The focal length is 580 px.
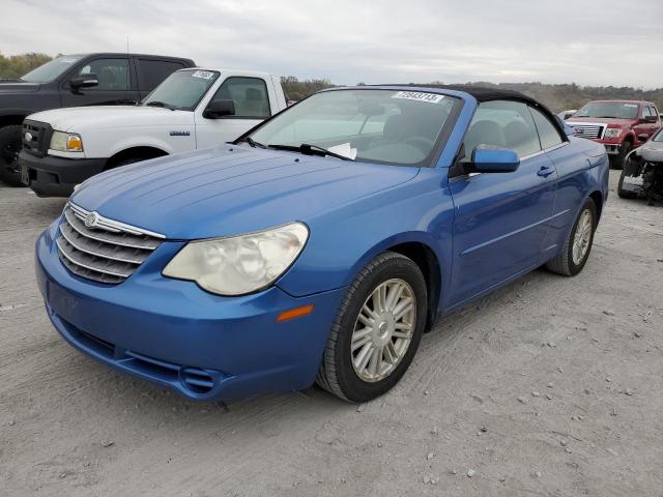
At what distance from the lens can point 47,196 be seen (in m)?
6.03

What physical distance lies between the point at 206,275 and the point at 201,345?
27 cm

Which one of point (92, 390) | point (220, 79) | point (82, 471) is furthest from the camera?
point (220, 79)

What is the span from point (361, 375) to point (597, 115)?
14.9 meters

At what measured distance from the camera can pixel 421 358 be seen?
335cm

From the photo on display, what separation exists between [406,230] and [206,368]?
3.71ft

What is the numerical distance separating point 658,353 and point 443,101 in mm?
2031

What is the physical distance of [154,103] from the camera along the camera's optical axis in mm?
6863

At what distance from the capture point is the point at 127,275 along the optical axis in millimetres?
2340

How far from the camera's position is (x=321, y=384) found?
2.71 m

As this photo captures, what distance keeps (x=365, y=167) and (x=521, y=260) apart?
4.90 ft

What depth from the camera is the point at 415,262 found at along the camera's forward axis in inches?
120

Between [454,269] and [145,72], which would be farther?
[145,72]

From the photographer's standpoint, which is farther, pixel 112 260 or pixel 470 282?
pixel 470 282

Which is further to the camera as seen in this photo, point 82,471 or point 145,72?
point 145,72

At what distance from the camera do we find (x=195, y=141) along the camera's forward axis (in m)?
6.46

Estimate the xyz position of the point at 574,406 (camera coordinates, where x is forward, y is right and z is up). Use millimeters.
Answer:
(2896, 1215, -790)

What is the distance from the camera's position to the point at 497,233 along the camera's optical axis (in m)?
3.50

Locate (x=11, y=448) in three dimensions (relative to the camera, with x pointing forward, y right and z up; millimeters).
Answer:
(2389, -1318, -827)

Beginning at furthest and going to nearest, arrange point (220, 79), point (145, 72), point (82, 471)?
1. point (145, 72)
2. point (220, 79)
3. point (82, 471)

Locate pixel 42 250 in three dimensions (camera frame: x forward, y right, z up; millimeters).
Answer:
(2896, -1443, -8)

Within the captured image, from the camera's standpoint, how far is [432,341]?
360 centimetres

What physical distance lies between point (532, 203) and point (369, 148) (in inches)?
49.4
